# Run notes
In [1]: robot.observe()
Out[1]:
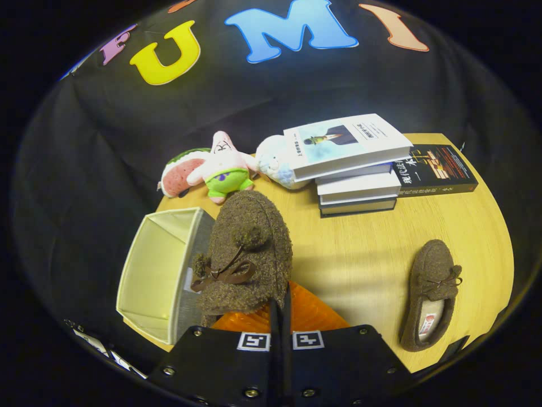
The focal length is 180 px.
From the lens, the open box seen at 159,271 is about 34.5 centimeters away.
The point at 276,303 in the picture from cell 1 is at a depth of 9.7 centimeters.
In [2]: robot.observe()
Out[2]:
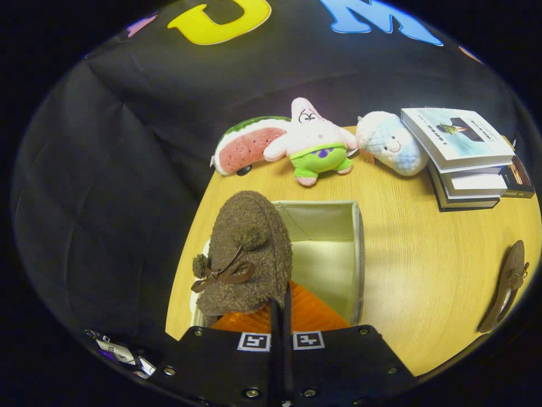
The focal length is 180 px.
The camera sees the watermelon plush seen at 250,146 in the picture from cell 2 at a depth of 47.7 centimeters.
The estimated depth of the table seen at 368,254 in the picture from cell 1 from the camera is 29.8 centimeters.
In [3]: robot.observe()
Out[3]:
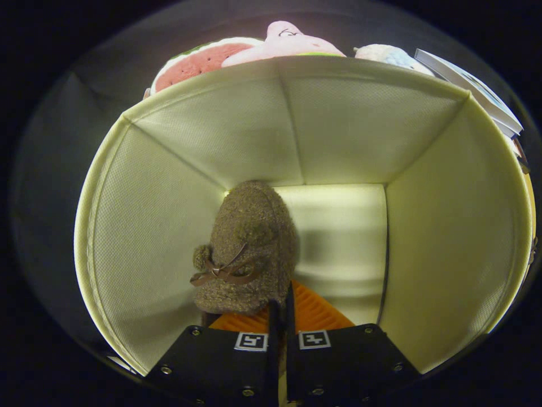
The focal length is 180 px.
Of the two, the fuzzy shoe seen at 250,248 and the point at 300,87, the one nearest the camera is the point at 300,87.
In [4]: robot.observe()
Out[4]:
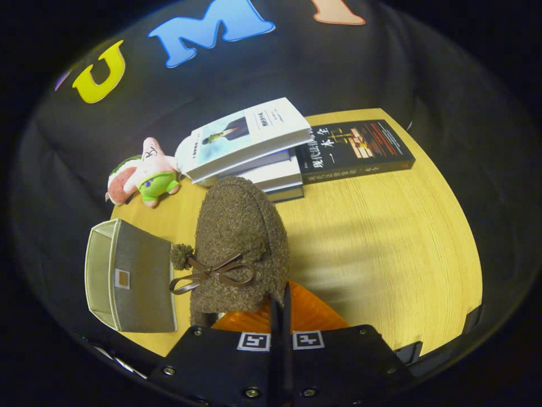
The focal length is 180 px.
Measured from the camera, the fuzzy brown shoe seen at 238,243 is 12.2 centimeters away.
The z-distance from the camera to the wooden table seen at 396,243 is 26.3 centimeters.
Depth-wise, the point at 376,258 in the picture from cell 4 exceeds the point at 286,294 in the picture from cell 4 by 15.4 centimeters.
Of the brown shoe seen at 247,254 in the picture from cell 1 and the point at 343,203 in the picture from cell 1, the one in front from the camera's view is the brown shoe seen at 247,254 in the picture from cell 1.
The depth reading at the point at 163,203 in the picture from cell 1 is 71.5 centimeters.
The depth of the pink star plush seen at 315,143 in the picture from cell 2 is 35.3 centimeters.
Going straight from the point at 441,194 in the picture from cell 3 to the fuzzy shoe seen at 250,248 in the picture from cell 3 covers 13.8 centimeters.
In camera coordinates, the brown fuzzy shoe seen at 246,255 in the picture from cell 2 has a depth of 12.3 centimeters.
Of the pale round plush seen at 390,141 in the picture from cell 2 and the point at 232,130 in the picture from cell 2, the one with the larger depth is the point at 232,130 in the picture from cell 2.
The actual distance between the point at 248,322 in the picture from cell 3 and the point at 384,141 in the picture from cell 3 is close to 15.2 centimeters.
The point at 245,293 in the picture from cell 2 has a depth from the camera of 10.2 centimeters.
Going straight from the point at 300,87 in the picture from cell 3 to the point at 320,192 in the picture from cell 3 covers 14.7 centimeters.
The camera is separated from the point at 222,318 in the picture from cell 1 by 8.5 centimeters.
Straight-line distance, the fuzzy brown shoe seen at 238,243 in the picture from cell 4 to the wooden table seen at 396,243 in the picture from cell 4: 28.3 centimeters.
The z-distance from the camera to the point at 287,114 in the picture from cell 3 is 9.0 centimeters.
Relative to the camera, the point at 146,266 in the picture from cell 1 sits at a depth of 31.7 centimeters.
